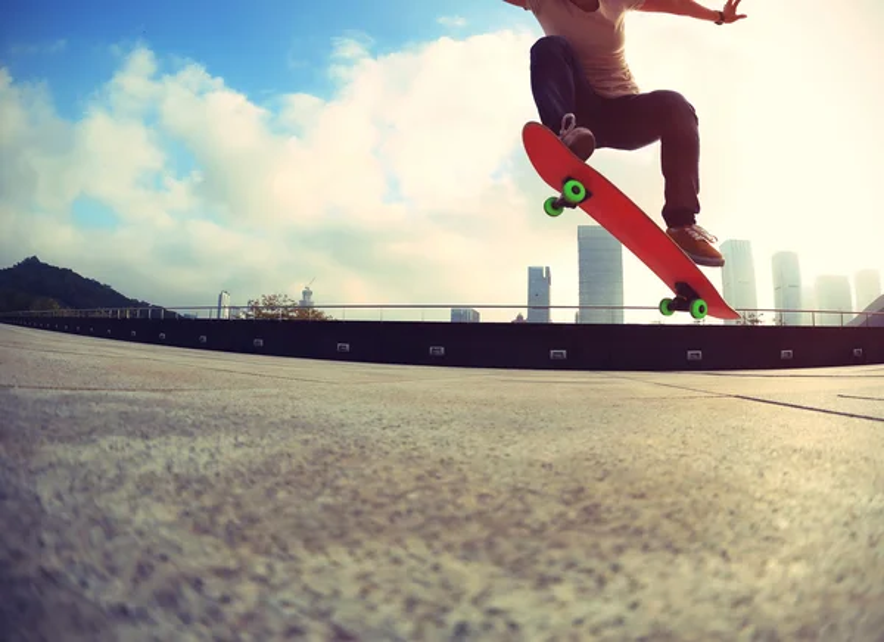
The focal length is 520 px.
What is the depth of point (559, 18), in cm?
140.0
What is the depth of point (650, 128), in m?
1.452
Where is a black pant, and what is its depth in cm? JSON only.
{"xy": [622, 121], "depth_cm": 147.1}
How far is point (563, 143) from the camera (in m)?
1.275
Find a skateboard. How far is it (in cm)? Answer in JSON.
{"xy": [622, 224], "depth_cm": 149.6}
